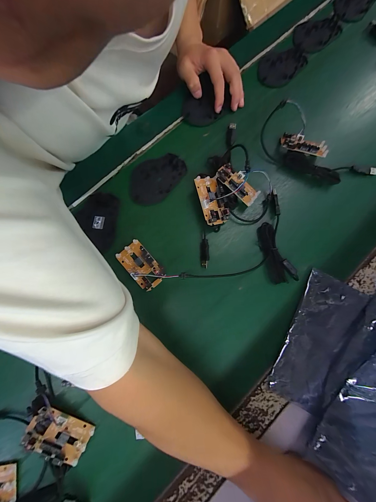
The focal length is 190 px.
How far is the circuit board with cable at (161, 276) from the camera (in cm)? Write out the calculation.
Endpoints: (116, 256), (276, 244)
Real span ≈ 26.2 cm
Apparent span = sqrt((276 - 116)^2 + (256 - 244)^2) = 160 px
Depth = focal length * real span / apparent span = 190 * 26.2 / 160 = 31.1 cm
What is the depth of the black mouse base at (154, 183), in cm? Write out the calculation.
Endpoints: (130, 174), (186, 174)
Real span ≈ 9.8 cm
Apparent span = 186 - 130 = 56 px
Depth = focal length * real span / apparent span = 190 * 9.8 / 56 = 33.3 cm
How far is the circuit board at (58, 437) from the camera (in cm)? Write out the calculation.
Endpoints: (30, 421), (85, 450)
Real span ≈ 8.2 cm
Apparent span = sqrt((85 - 30)^2 + (450 - 421)^2) = 62 px
Depth = focal length * real span / apparent span = 190 * 8.2 / 62 = 25.1 cm
